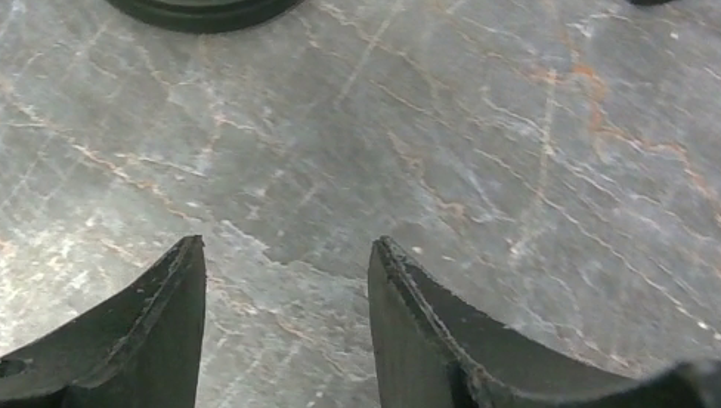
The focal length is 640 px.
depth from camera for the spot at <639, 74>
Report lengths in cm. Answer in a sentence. The picture puts the spot at <639, 74> at a depth of 28.2 centimetres.
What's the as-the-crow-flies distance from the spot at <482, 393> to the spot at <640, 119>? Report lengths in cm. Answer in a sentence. The spot at <482, 393> and the spot at <640, 119> are 24.5 centimetres apart.
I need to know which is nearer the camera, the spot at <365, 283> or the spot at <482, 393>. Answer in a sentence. Of the two, the spot at <365, 283> and the spot at <482, 393>, the one nearest the camera is the spot at <482, 393>.
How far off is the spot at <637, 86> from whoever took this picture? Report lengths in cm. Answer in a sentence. The picture puts the spot at <637, 86> at a depth of 28.1 centimetres.
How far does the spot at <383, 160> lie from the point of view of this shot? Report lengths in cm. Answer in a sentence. The spot at <383, 160> has a depth from the camera of 26.2 centimetres.
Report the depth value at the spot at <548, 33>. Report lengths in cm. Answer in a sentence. The spot at <548, 33> appears at a camera distance of 28.1 centimetres.
